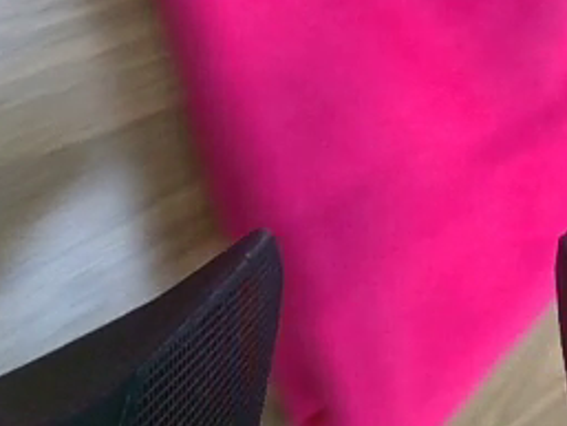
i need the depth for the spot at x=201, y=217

Close to 7.8 inches.

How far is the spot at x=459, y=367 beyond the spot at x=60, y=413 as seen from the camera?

5.4 inches more distance.

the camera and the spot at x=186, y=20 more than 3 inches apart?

Yes.

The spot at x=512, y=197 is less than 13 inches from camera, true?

Yes.

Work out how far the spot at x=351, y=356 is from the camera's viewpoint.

About 7.6 inches from the camera.

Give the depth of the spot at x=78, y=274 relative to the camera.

The spot at x=78, y=274 sits about 7.2 inches away.

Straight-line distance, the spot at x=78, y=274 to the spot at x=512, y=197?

Straight line: 4.6 inches.

